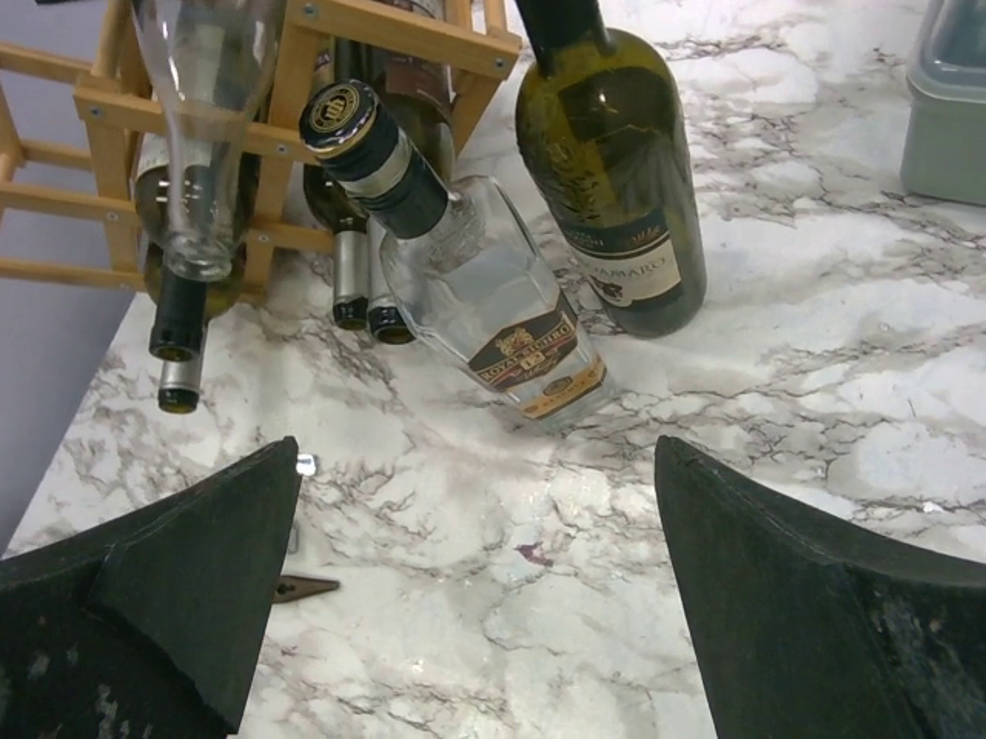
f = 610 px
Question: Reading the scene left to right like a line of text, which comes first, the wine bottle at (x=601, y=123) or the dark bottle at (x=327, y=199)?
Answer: the dark bottle

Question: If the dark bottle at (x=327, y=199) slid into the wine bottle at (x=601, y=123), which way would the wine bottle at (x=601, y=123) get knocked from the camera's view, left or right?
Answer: right

